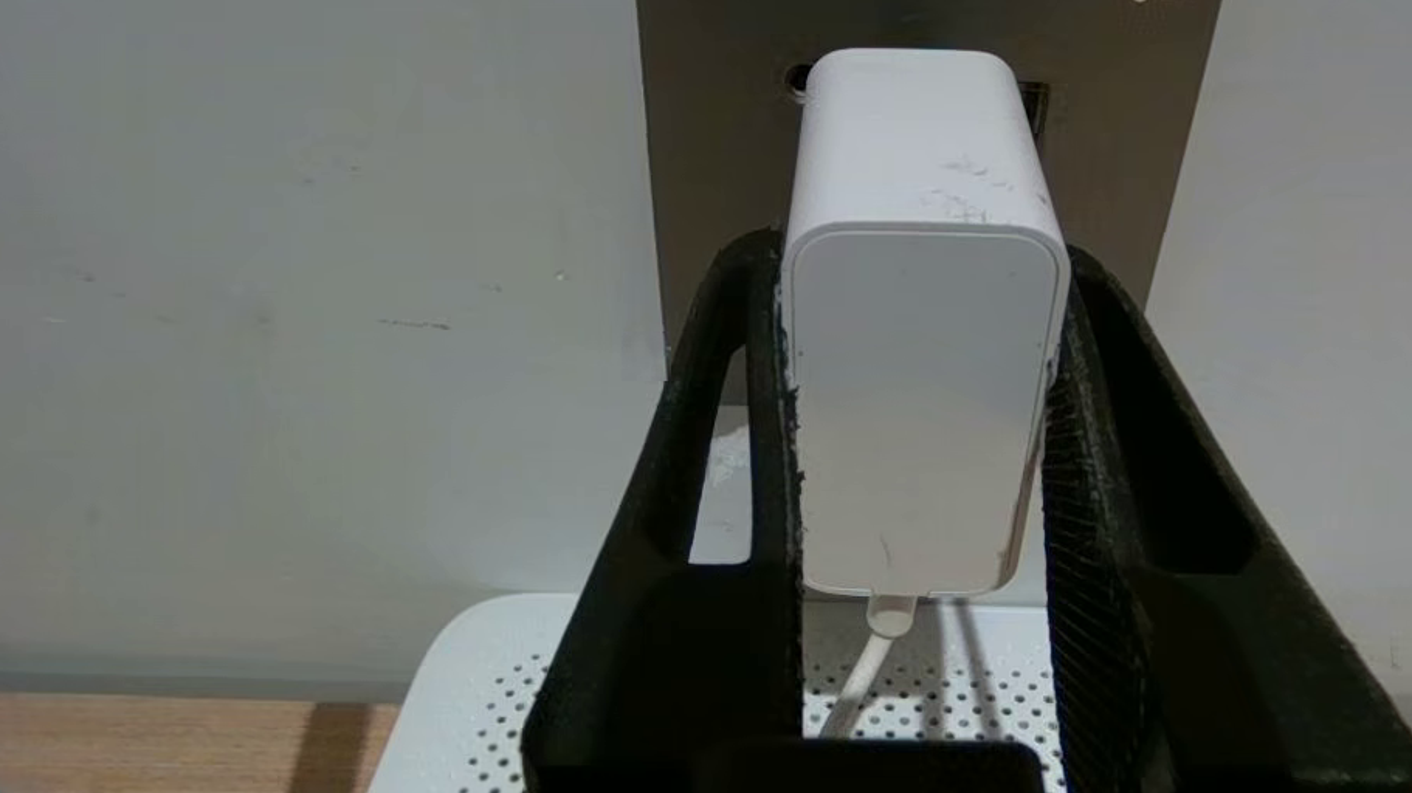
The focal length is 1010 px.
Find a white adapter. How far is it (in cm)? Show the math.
Location: (926, 253)
Edges: (781, 310), (1058, 344)
Apparent span = √((1058 − 781)² + (344 − 310)²) = 279 px
Actual span ≈ 3.0 cm
Depth = focal length × actual span / apparent span = 1010 × 3.0 / 279 = 10.9 cm
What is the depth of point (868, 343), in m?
0.109
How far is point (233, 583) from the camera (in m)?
0.236
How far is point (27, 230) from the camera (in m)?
0.181
